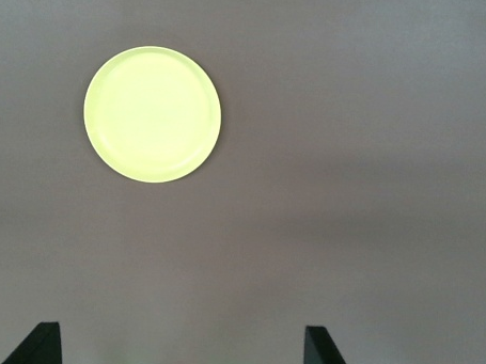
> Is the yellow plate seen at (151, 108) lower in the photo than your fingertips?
No.
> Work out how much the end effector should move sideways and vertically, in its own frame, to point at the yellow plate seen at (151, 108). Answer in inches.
Go 2.8 inches to the left and 4.6 inches up.
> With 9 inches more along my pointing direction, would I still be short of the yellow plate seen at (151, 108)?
yes
